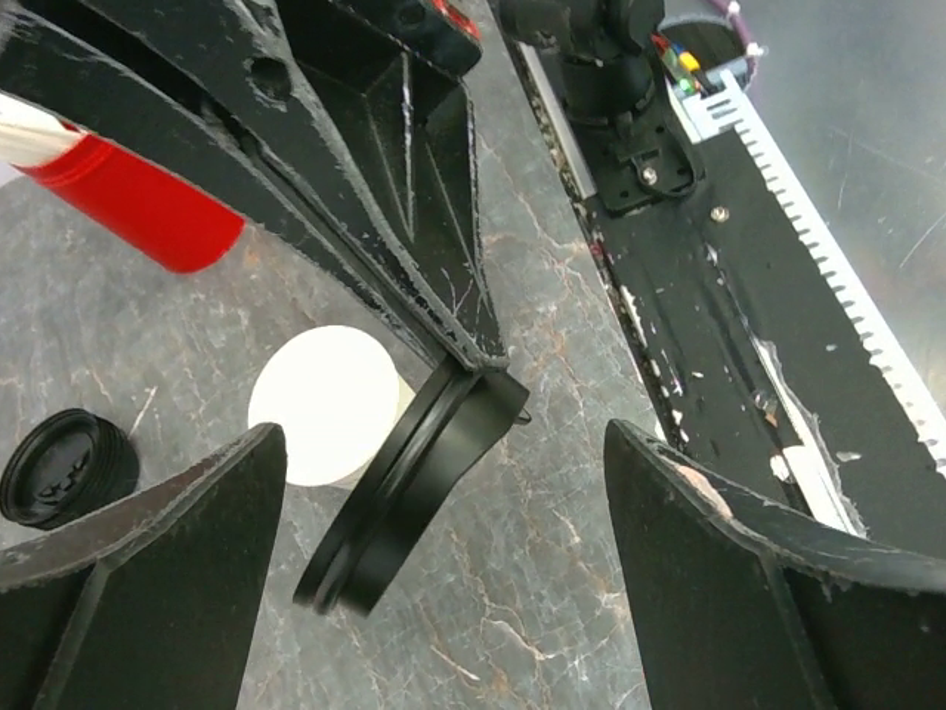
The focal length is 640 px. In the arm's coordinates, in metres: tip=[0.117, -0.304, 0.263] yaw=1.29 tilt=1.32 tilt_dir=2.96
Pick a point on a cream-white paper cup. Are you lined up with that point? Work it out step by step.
Cream-white paper cup: at (324, 403)
Spot straight below the gripper: (442, 436)
Error right in the picture ≈ -0.125 m
Error up in the picture ≈ 0.071 m
Picture right, in the arm's axes = (cos(yaw), sin(yaw)) = (cos(1.29), sin(1.29)) = (0.277, 0.961)
Picture up, in the arm's axes = (-sin(yaw), cos(yaw)) = (-0.961, 0.277)
Move = error right × picture right + error up × picture up = -0.125 × (0.277, 0.961) + 0.071 × (-0.961, 0.277) = (-0.103, -0.100) m
Goal = tip + move = (0.117, -0.304) + (-0.103, -0.100) = (0.014, -0.404) m
Distance to move = √((-0.103)² + (-0.100)²) = 0.144 m
Lined up (within 0.02 m)? 0.144 ≥ 0.02, so no
